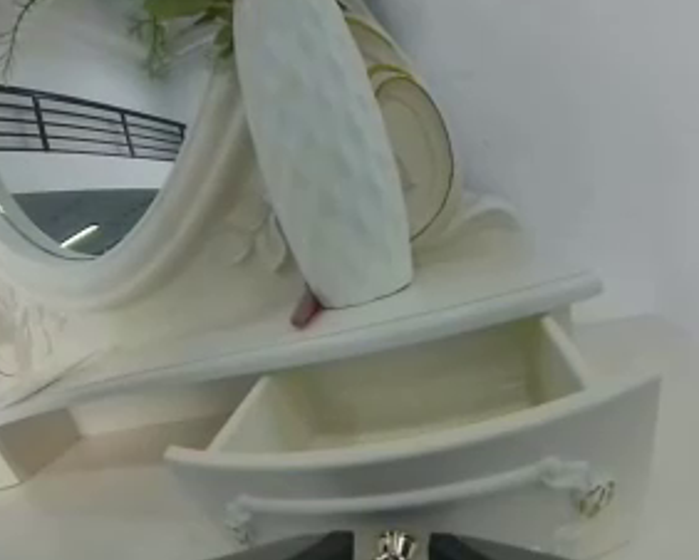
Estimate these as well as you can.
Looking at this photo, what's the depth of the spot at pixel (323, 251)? about 20.1 centimeters
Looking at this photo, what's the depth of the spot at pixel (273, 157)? about 19.3 centimeters
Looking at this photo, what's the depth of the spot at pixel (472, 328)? about 14.9 centimeters
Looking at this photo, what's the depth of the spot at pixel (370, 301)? about 20.6 centimeters
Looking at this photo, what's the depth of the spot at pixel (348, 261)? about 20.0 centimeters
